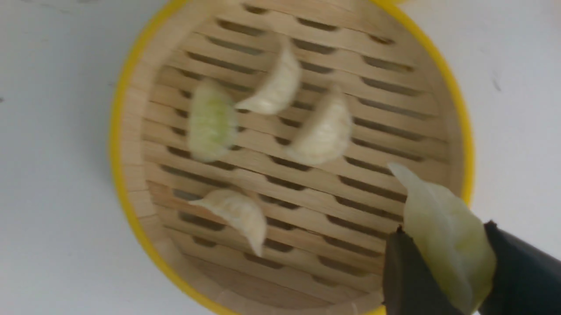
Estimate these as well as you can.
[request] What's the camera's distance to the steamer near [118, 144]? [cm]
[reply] 25.6 centimetres
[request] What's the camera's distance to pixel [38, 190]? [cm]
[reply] 32.0 centimetres
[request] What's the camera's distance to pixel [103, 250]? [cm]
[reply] 31.4 centimetres
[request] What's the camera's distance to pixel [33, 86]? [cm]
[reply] 32.3 centimetres
